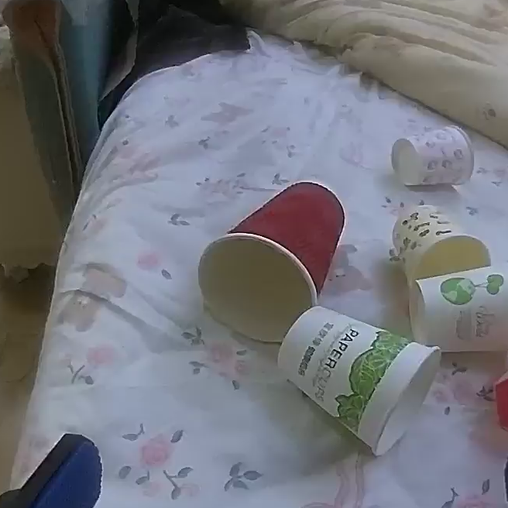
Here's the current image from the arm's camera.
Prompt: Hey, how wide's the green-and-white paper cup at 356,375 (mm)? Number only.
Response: 57

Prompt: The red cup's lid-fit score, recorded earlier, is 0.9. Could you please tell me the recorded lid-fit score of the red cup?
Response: The red cup's recorded lid-fit score is 0.9.

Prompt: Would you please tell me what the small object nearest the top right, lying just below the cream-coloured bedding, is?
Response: A small patterned paper cup

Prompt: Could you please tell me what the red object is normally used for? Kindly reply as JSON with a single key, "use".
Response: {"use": "holding drinks"}

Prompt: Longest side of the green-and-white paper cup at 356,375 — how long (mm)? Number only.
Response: 93

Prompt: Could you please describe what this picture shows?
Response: Several disposable cups in different colours and patterns are lying on their sides on a white floral bedsheet, with cream bedding behind them.

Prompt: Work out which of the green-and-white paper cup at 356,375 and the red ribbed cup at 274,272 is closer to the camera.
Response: green-and-white paper cup

